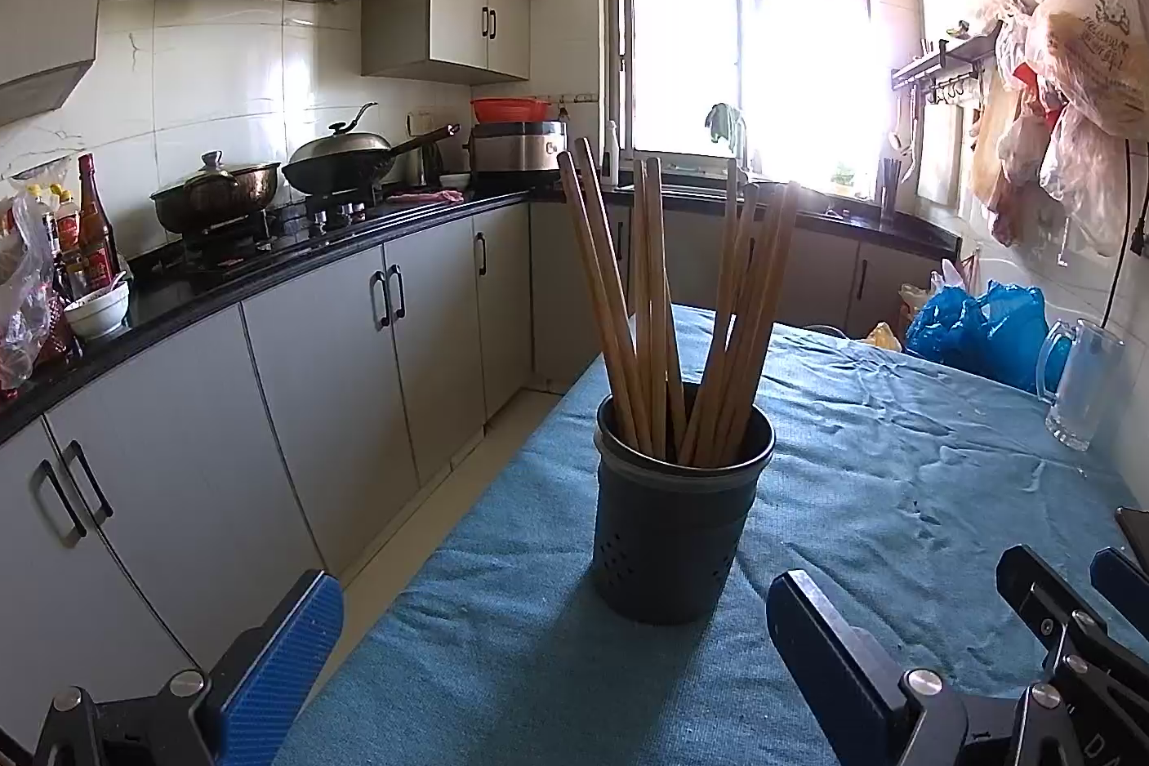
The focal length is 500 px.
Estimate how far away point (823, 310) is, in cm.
139.1
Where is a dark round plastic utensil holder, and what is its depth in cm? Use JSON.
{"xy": [676, 520], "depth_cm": 20.2}
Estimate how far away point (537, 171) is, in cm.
153.0
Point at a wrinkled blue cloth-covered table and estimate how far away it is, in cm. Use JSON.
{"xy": [848, 438], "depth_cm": 39.0}
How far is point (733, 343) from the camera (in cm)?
23.0
